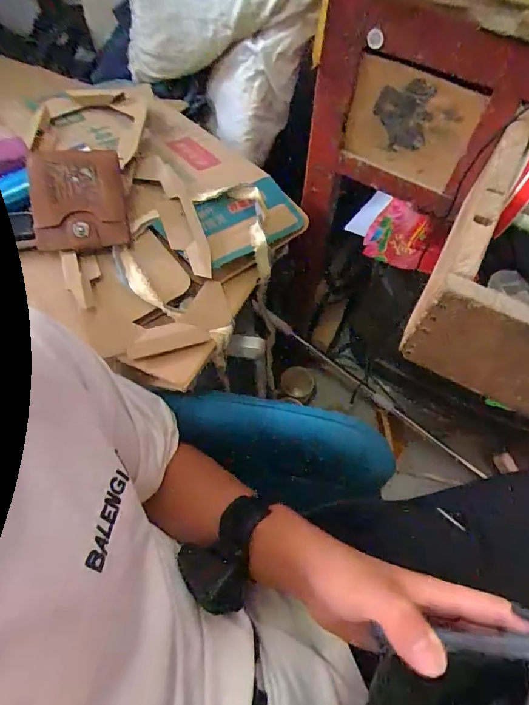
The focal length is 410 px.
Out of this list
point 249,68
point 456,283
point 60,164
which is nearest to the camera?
point 456,283

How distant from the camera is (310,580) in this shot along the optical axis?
11.04 inches

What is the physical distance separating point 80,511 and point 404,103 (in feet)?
1.527

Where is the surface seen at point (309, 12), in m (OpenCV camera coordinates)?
(0.063, -0.474, 0.567)

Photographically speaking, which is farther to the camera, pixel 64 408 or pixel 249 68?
pixel 249 68

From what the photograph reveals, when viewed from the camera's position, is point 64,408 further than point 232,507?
No

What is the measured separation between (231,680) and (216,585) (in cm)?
6.4

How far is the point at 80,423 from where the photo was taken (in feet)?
0.895

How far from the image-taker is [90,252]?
1.466 feet

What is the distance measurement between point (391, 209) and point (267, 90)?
0.279 metres

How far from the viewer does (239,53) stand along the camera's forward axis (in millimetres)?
623

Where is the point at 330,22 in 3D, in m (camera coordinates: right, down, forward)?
(0.063, -0.312, 0.384)

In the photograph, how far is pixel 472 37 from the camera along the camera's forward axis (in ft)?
1.085

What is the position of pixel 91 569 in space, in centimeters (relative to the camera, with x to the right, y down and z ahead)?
(-10.3, 12.9, 24.2)

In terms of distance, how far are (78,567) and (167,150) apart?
532mm

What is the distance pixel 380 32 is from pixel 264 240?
0.743ft

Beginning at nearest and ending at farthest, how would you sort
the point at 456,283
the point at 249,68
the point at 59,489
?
the point at 59,489 → the point at 456,283 → the point at 249,68

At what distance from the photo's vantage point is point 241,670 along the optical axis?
30.6 centimetres

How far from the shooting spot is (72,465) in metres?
0.258

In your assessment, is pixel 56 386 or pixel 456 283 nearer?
pixel 56 386

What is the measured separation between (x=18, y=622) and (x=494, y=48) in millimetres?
510

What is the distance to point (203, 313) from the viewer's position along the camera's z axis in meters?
0.450

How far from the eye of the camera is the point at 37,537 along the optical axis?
0.224 meters
